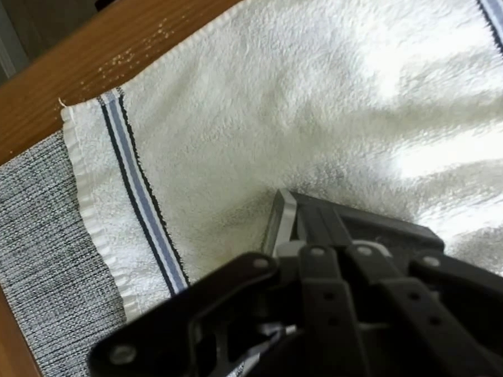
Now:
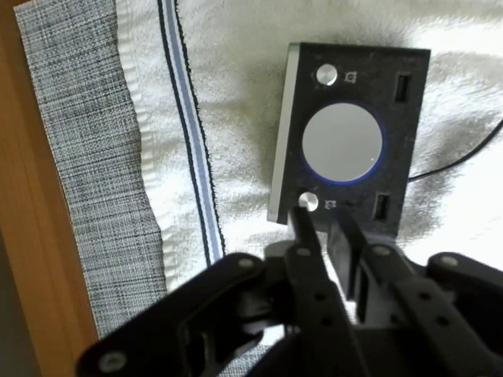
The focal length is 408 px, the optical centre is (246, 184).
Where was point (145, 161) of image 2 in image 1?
hidden
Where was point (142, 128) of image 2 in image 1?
[123, 296]
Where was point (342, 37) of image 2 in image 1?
[323, 166]
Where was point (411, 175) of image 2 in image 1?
hidden
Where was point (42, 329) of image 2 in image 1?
out of view
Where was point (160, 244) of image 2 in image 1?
out of view
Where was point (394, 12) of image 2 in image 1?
[372, 132]
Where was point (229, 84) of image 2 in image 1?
[210, 233]
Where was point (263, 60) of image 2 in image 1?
[242, 202]
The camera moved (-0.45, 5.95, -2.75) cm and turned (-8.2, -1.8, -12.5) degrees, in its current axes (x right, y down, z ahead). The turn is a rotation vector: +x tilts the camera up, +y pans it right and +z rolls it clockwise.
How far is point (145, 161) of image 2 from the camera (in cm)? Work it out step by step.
Match in image 1: hidden, so can't triangulate
Estimated depth ≈ 31.3 cm
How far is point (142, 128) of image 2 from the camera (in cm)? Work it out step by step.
Match in image 1: (123, 296)
Lens distortion: small
Without the rotation = (123, 296) rotated by (8.2, 1.8, 12.5) degrees = (125, 208)
Parallax in y = 208 - 128 = 80 px
Pixels from centre = 208 - 184 = 24 px
Depth = (focal length · move down - pixels from centre · move ahead) / parallax = (408 · 5.95 - 24 · (-2.75)) / 80 = (2427.6 - (-66)) / 80 = 2493.6 / 80 = 31.2 cm
